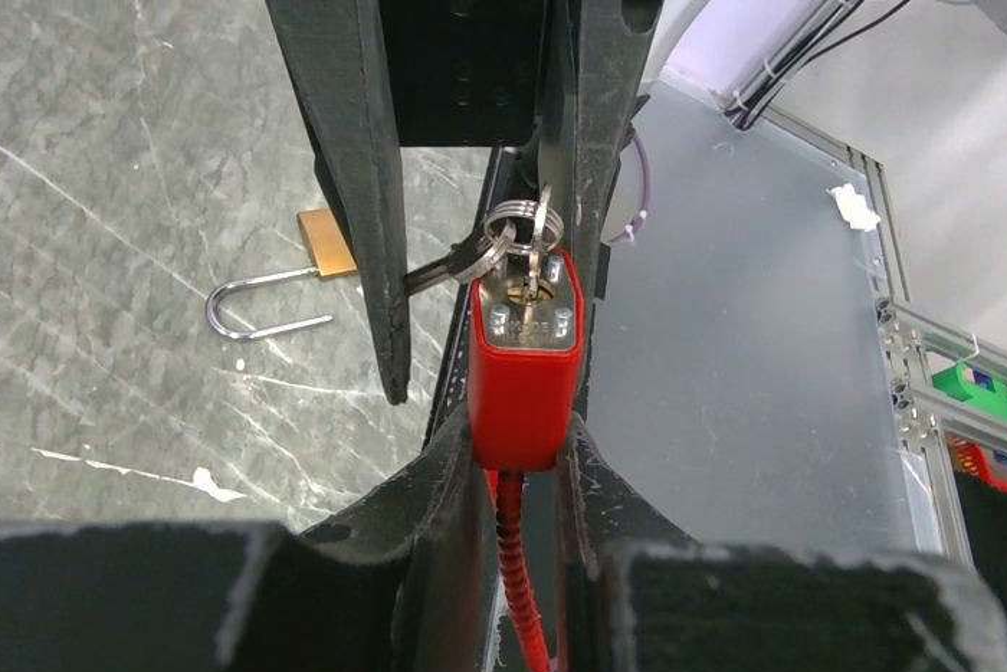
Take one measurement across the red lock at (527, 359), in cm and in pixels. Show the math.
Physical size ≈ 1.8 cm
Endpoints: (470, 358), (579, 361)
Apparent size = √((579 - 470)² + (361 - 358)²) = 109 px
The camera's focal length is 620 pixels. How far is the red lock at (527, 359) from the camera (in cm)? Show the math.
Depth = focal length · physical size / apparent size = 620 · 1.8 / 109 = 10.2 cm
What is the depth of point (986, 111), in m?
1.029
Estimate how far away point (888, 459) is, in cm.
66.5
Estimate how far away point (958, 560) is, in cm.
64.5
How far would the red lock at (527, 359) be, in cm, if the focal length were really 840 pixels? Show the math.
Depth = focal length · physical size / apparent size = 840 · 1.8 / 109 = 13.9 cm
